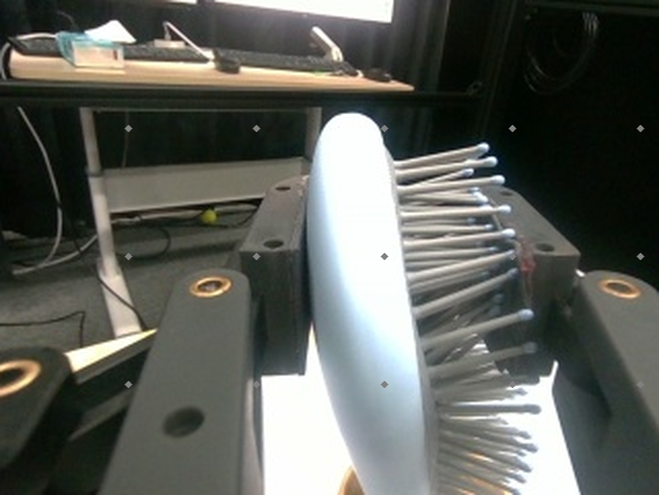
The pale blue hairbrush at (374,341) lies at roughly 8 centimeters from the camera.
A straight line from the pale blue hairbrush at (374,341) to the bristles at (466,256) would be 3 centimeters long.
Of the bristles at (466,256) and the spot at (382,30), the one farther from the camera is the spot at (382,30).
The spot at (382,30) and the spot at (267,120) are 76 centimeters apart.
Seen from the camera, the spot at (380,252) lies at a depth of 8 centimeters.
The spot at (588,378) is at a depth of 7 centimeters.
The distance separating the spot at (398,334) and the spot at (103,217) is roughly 159 centimeters.
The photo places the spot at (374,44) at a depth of 203 centimeters.
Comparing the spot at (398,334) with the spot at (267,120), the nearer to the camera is the spot at (398,334).
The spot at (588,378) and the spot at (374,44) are 218 centimeters apart.
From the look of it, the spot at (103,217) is 148 centimeters from the camera.
